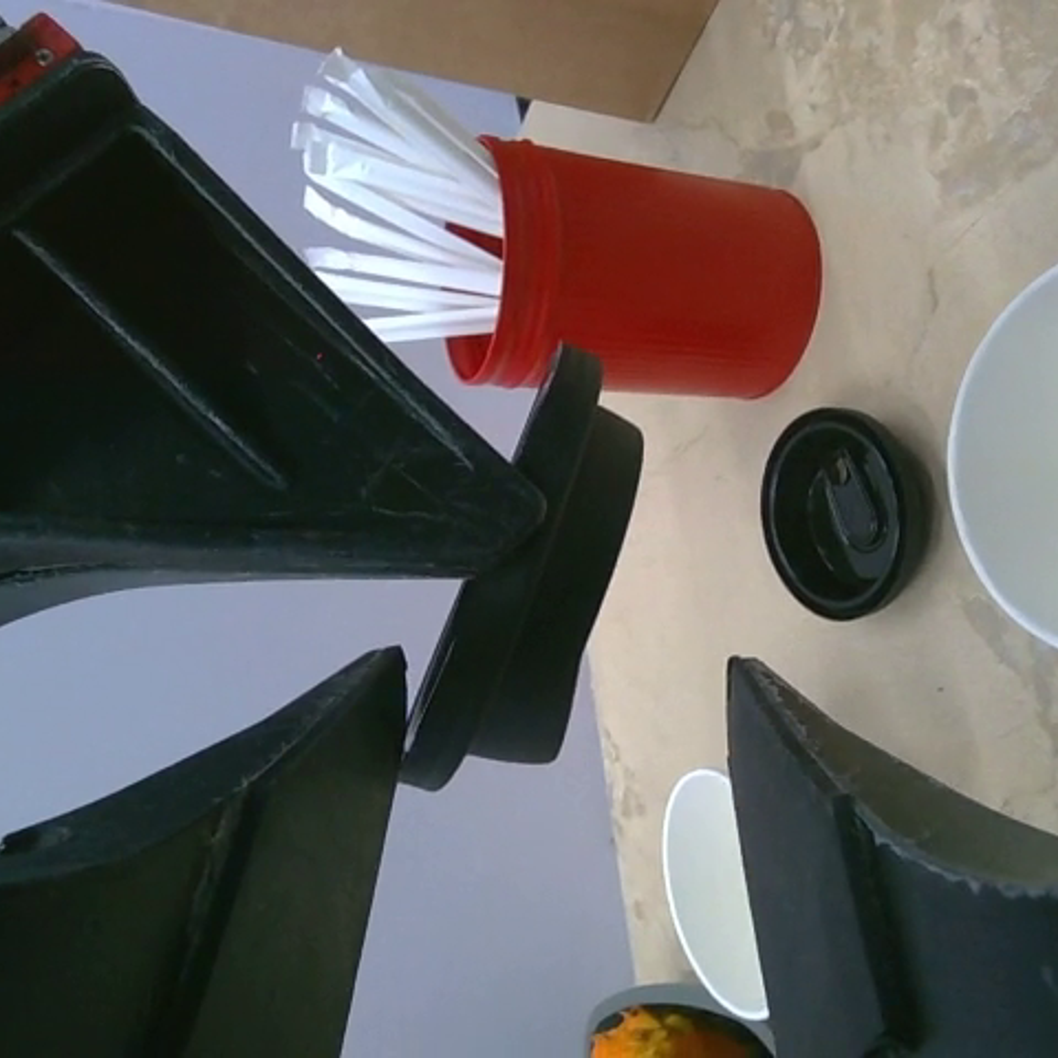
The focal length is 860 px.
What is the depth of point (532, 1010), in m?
0.563
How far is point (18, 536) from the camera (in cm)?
11.2
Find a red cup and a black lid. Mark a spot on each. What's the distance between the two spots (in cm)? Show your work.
Red cup: at (679, 276), depth ≈ 37.0 cm
Black lid: at (847, 516), depth ≈ 37.8 cm
Gap across the image ≈ 12.7 cm
Depth gap = 37.8 − 37.0 = 0.8 cm
Total distance = √(gap across the image² + depth gap²) = √(12.7² + 0.8²) = 12.7 cm
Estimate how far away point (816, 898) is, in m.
0.088
